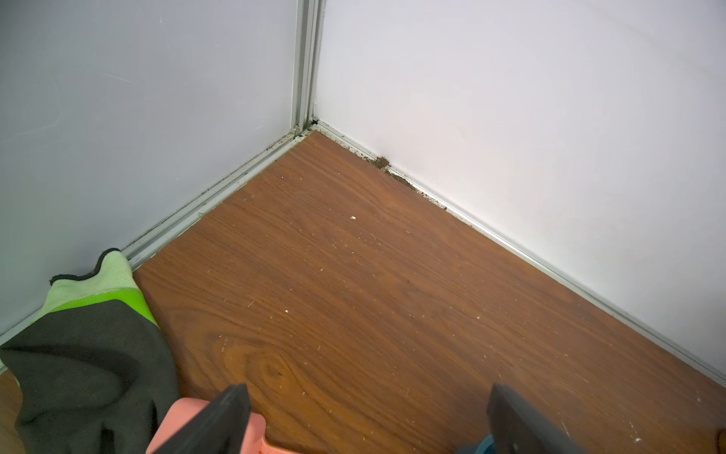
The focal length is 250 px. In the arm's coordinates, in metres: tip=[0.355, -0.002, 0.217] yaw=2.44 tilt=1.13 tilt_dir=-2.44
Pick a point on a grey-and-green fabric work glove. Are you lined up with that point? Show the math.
Grey-and-green fabric work glove: pixel (90, 354)
Going straight down, the gripper lands at: (297, 420)
Offset right in the image ≈ -0.189 m
Offset up in the image ≈ 0.044 m
Image right, in the arm's axes = (cos(yaw), sin(yaw)) = (cos(2.44), sin(2.44)) = (-0.764, 0.645)
Image up, in the arm's axes = (-sin(yaw), cos(yaw)) = (-0.645, -0.764)
Move = offset right × image right + offset up × image up = -0.189 × (-0.764, 0.645) + 0.044 × (-0.645, -0.764) = (0.116, -0.156) m
Target = tip + move = (0.355, -0.002) + (0.116, -0.156) = (0.471, -0.158) m
Distance to move = √(0.116² + (-0.156)²) = 0.194 m
Lined up (within 0.02 m)? 0.194 ≥ 0.02, so no
